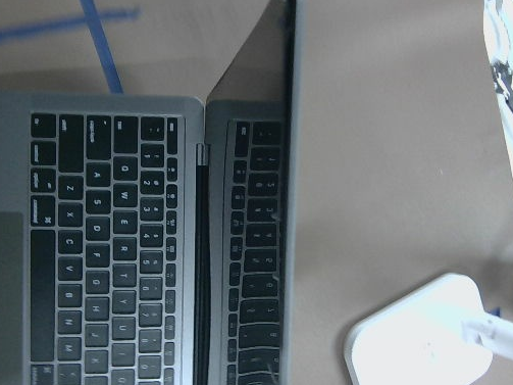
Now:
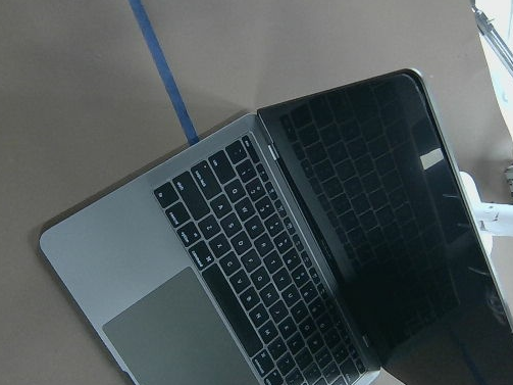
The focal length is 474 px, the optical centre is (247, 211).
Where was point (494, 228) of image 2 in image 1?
[490, 346]
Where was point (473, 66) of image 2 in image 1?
[493, 162]
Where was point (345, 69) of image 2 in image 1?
[343, 162]
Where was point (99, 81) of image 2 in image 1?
hidden
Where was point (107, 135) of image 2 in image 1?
hidden
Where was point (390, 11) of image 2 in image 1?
[401, 102]
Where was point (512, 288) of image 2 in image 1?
out of view
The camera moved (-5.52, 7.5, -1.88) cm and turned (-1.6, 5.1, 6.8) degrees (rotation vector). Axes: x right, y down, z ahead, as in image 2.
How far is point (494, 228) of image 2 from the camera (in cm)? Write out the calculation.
Same point in image 1: (490, 346)
Lens distortion: small
With the camera's turn undone = (490, 346) rotated by (1.6, -5.1, -6.8) degrees = (450, 301)
Shift in y = 301 - 228 = 73 px
Pixels from centre = 301 - 211 = 90 px
Depth = (focal length × move down - pixels from centre × move ahead) / shift = (474 × 7.5 - 90 × (-1.88)) / 73 = (3555 - (-169.2)) / 73 = 3724.2 / 73 = 51.0 cm
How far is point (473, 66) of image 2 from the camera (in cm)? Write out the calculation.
Same point in image 1: (493, 162)
Lens distortion: small
With the camera's turn undone = (493, 162) rotated by (1.6, -5.1, -6.8) degrees = (435, 125)
Shift in y = 125 - 66 = 59 px
Pixels from centre = 125 - 211 = -86 px
Depth = (focal length × move down - pixels from centre × move ahead) / shift = (474 × 7.5 - (-86) × (-1.88)) / 59 = (3555 - 161.68) / 59 = 3393.32 / 59 = 57.5 cm
